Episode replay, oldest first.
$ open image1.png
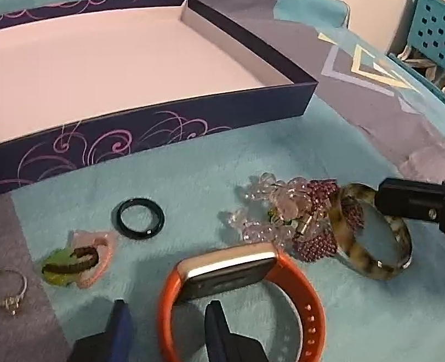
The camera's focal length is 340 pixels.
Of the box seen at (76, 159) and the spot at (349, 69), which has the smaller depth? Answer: box seen at (76, 159)
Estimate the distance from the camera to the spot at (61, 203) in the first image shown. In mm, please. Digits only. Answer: 146
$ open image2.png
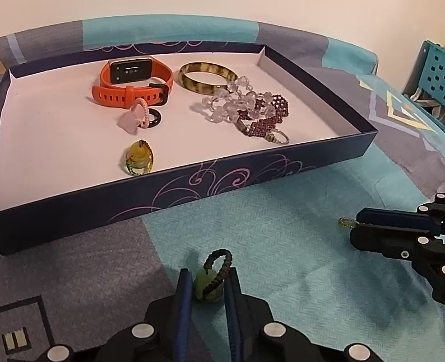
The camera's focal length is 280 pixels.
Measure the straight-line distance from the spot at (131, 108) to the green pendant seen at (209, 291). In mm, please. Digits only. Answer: 151
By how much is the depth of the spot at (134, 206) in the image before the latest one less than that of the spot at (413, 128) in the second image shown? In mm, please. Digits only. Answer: 193
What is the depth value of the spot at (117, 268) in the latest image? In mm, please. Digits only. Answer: 122
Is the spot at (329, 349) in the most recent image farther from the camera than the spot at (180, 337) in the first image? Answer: No.
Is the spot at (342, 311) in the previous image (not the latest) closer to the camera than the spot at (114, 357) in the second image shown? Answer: No.
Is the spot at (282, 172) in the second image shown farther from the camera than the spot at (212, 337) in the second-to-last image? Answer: Yes.
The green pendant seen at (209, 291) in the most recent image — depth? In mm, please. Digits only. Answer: 116
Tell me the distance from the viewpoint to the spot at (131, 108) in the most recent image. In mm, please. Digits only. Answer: 202
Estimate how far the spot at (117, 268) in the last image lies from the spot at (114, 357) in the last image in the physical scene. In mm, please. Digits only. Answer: 66
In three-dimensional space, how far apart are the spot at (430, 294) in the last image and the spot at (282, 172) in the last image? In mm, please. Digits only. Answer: 146
